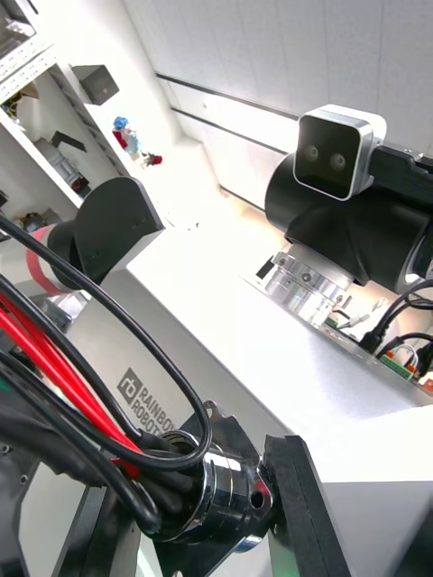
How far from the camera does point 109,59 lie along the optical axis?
2.573 metres

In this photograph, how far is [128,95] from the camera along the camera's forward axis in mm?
2786

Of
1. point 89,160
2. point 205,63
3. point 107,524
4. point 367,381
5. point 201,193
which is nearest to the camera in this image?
point 107,524

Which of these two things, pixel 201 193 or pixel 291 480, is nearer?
pixel 291 480

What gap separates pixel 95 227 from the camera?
1.111ft

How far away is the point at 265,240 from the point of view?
333.1cm

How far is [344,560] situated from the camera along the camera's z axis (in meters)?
0.063

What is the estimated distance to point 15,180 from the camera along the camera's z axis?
107.54 inches

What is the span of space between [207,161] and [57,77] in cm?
146.2

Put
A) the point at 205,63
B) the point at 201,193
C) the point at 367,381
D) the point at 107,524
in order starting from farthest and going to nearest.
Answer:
the point at 201,193 → the point at 205,63 → the point at 367,381 → the point at 107,524

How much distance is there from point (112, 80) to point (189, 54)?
21.84 inches

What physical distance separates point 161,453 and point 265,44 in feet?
7.326

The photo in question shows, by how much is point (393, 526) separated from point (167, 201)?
3330 millimetres

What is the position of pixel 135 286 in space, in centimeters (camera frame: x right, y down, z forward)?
(-5.6, -0.1, 25.4)

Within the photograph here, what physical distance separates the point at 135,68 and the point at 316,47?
1.634 meters

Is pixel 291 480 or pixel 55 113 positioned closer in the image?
pixel 291 480

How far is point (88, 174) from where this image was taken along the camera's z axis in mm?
2926

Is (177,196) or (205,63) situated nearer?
(205,63)

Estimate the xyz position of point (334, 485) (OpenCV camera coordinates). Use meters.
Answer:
(0.050, 0.083, 0.146)

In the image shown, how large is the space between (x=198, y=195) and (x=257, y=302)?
3465 millimetres

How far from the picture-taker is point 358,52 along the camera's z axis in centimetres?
153.1

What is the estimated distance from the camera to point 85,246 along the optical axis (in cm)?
33.7

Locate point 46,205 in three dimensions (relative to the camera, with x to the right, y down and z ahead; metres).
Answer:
(-1.425, -0.702, 3.003)
